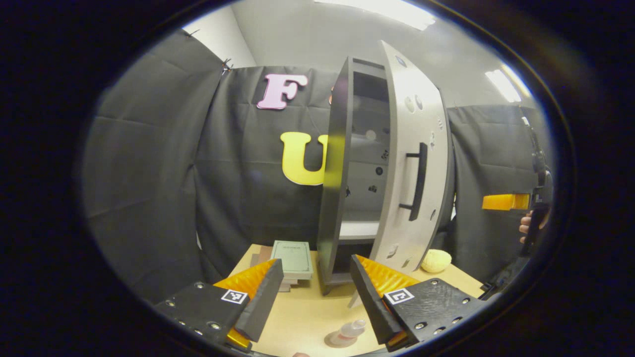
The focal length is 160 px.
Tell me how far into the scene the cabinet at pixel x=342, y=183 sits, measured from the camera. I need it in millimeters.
About 422 mm.
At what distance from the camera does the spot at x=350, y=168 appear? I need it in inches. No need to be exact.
About 28 in.
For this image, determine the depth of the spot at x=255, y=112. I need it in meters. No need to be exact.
About 0.83 m.
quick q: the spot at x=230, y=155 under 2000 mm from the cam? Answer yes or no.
Yes.
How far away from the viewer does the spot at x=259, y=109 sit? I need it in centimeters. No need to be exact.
About 83 cm.
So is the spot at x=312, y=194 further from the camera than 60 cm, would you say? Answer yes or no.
Yes.
